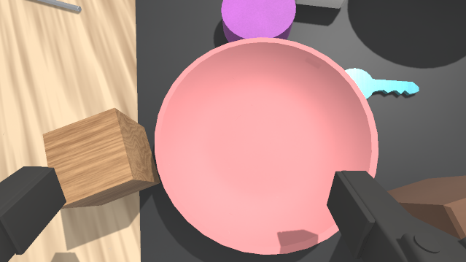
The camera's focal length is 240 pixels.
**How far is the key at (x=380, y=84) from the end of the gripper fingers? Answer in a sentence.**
I estimate 122 millimeters.

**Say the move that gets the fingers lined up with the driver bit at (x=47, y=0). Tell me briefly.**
119 millimeters left and 61 millimeters up, then it's aligned.

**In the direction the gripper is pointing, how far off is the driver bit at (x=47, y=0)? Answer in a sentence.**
I'd say 129 millimeters.

